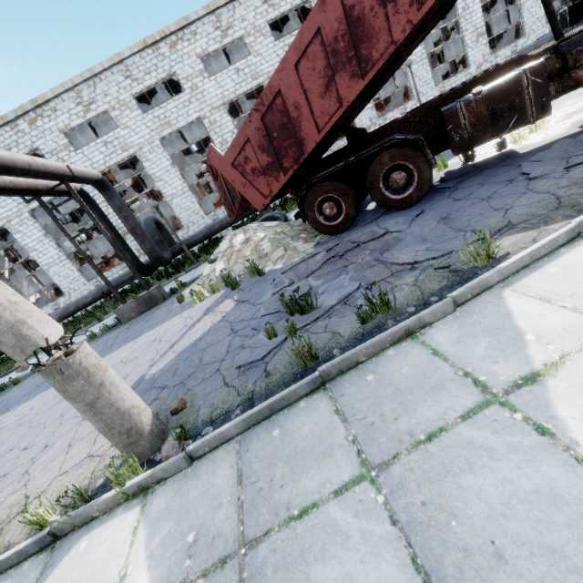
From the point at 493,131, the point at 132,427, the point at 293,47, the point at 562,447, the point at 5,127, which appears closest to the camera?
the point at 562,447

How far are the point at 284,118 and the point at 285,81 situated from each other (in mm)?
618

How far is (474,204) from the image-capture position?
487cm

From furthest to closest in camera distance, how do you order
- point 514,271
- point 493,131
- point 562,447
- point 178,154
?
point 178,154, point 493,131, point 514,271, point 562,447

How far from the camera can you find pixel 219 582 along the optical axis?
6.01 feet

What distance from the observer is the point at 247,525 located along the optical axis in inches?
81.2

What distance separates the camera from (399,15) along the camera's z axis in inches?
179

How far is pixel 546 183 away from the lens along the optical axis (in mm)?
4281

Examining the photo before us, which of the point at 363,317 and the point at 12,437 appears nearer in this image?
the point at 363,317

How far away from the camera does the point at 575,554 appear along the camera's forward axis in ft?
4.13

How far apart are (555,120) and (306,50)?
5952 millimetres

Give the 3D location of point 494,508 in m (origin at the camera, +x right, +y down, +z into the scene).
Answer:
(1.05, 1.13, 1.51)

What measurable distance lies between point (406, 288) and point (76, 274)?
21928 millimetres

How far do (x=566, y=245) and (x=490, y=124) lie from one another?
9.96ft

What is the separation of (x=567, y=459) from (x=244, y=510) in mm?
2052

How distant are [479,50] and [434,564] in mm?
28376

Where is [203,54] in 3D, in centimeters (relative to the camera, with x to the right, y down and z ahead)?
(-512, -1383, 1698)

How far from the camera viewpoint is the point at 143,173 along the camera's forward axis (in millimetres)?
33594

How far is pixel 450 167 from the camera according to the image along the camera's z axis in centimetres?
757

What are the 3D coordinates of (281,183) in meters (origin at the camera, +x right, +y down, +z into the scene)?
(-0.22, -2.46, 6.64)

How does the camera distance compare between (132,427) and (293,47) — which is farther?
(293,47)

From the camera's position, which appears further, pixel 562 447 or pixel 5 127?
pixel 5 127

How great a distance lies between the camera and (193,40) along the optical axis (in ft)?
54.8
